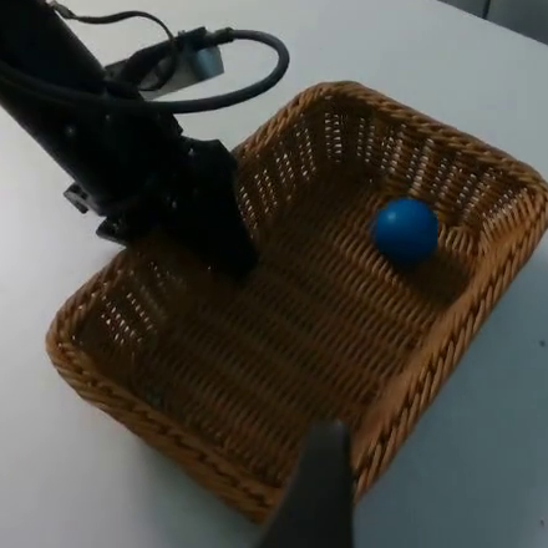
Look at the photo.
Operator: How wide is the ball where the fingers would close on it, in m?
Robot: 0.045 m.
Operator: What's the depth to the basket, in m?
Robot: 0.499 m.
